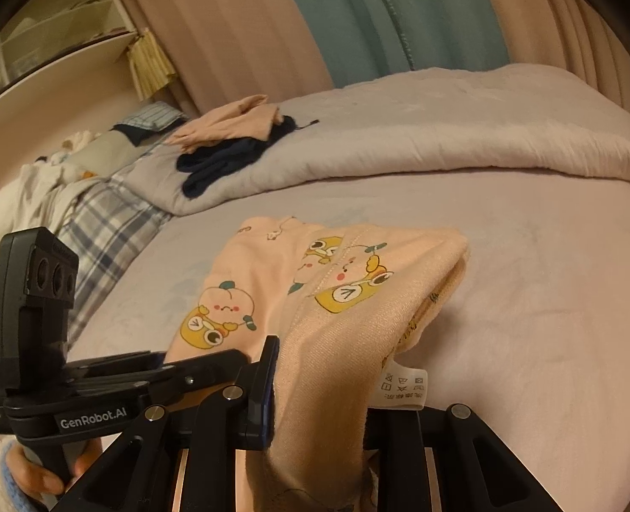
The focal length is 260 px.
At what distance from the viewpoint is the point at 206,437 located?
5.5 centimetres

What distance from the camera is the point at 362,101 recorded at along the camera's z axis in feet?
2.174

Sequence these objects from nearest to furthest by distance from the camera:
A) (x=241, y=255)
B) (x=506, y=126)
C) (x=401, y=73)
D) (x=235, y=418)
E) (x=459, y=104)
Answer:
1. (x=235, y=418)
2. (x=241, y=255)
3. (x=506, y=126)
4. (x=459, y=104)
5. (x=401, y=73)

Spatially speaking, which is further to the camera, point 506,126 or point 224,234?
point 224,234

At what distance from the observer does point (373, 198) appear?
0.380m

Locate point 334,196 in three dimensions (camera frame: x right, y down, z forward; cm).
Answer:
(3.2, -10.1, 43.0)

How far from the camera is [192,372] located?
0.378 ft

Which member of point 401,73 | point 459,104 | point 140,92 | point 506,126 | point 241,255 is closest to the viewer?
point 241,255

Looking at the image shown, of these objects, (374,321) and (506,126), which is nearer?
(374,321)

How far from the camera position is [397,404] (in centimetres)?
6.9

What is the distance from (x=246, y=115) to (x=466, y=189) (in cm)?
48.4

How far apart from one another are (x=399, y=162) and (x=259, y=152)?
0.316m

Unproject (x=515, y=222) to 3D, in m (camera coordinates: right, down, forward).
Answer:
(0.237, -0.045, 0.240)

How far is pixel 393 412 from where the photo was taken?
2.65 inches

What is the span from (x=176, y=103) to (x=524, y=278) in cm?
160.2

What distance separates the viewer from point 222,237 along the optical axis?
48.4 cm

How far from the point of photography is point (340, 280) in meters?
0.118

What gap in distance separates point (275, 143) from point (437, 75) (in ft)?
2.051

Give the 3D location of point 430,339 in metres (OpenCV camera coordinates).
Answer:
(0.096, 0.067, 0.192)

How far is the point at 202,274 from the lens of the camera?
0.413 meters

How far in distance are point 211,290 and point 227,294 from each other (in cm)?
1.2

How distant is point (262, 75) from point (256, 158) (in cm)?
75.9

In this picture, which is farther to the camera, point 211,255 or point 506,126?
point 211,255
